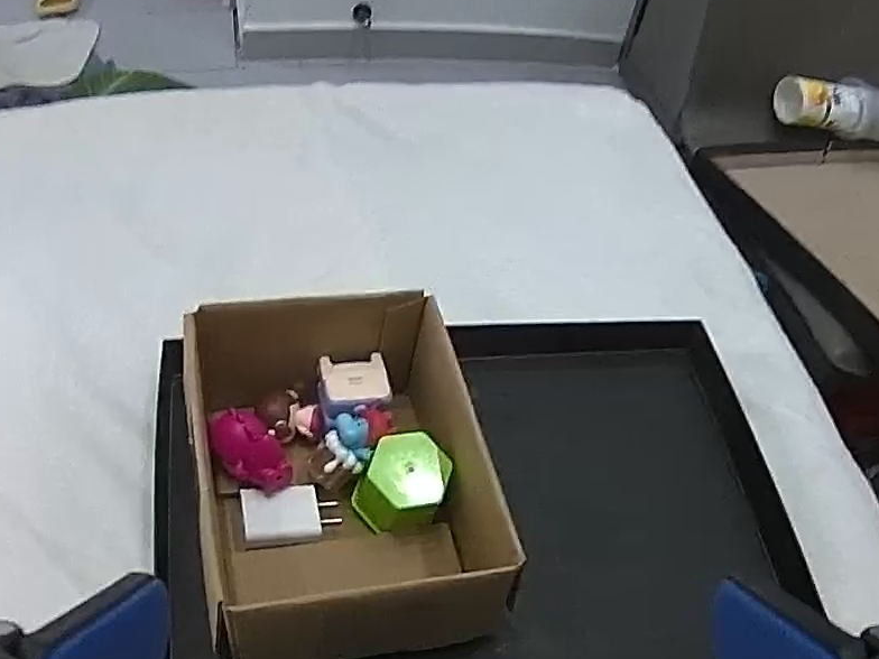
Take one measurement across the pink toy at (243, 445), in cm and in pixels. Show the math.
Actual span ≈ 5.9 cm
Endpoints: (223, 409), (271, 493)
Span in pixels = √((271 − 223)² + (493 − 409)²) = 97 px
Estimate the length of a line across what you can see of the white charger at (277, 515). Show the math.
Actual span ≈ 5.5 cm
Endpoints: (243, 519), (333, 509)
Span in pixels = √((333 − 243)² + (519 − 509)²) = 91 px
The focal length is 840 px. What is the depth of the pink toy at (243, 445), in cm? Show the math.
Distance = focal length × actual span / span in pixels = 840 × 5.9 / 97 = 51.1 cm
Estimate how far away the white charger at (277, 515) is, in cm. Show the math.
Distance = focal length × actual span / span in pixels = 840 × 5.5 / 91 = 50.8 cm
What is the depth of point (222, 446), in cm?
48.4
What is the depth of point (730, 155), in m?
0.862
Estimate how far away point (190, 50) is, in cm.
167.3
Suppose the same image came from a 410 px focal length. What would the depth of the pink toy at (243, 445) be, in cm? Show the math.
Distance = focal length × actual span / span in pixels = 410 × 5.9 / 97 = 24.9 cm
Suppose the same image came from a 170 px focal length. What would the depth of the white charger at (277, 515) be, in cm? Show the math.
Distance = focal length × actual span / span in pixels = 170 × 5.5 / 91 = 10.3 cm
